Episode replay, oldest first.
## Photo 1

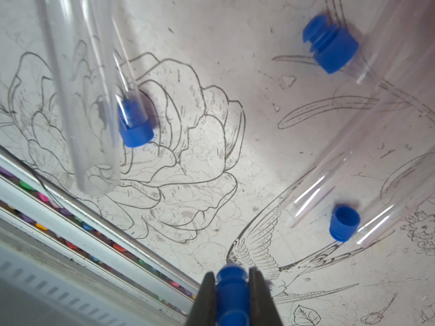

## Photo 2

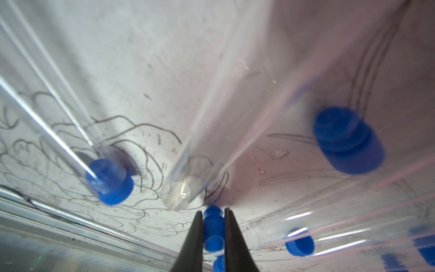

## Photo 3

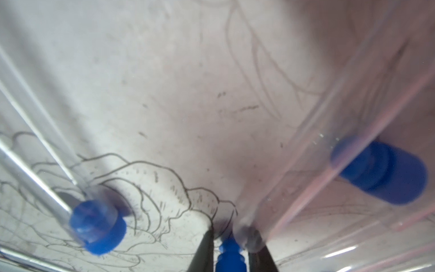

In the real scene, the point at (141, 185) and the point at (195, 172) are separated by 23 millimeters, point to point.
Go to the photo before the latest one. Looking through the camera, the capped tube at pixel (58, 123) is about 62 millimeters away.
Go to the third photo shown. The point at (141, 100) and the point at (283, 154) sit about 47 millimeters from each other.
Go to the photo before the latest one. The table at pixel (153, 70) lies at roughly 48 millimeters from the camera.
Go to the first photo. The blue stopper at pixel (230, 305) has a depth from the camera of 85 millimeters.
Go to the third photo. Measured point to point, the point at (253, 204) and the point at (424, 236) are 90 millimeters apart.
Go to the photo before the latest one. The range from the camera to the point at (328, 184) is 82 millimeters.
